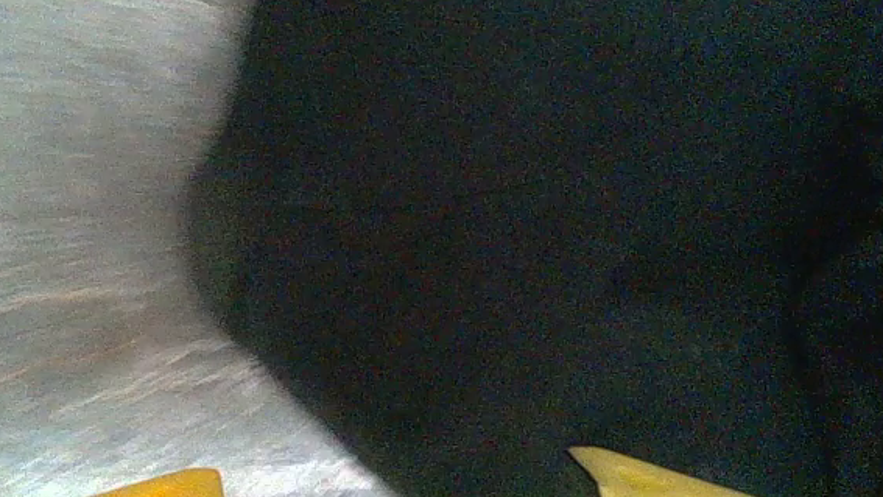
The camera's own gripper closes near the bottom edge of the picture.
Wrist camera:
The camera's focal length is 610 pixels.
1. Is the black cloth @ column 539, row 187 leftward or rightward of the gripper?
Right, no doubt.
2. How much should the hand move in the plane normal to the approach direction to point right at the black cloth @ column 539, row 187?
Go 3.4 centimetres to the right and 2.5 centimetres up.
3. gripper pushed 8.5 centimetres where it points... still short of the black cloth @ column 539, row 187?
Nope
